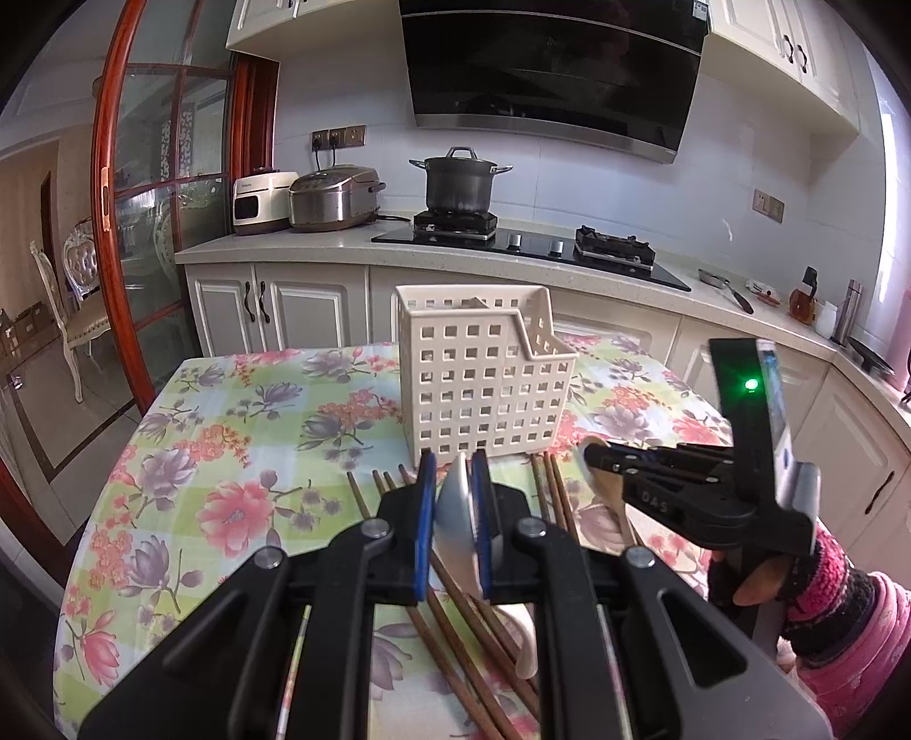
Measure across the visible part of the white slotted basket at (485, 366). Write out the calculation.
Real size ~ 16.1 cm
Opposite edges: (485, 284), (493, 455)
Size in pixels = sqrt((493 - 485)**2 + (455 - 284)**2) = 171 px
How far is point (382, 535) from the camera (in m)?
0.074
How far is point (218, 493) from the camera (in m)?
0.258
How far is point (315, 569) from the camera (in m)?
0.065
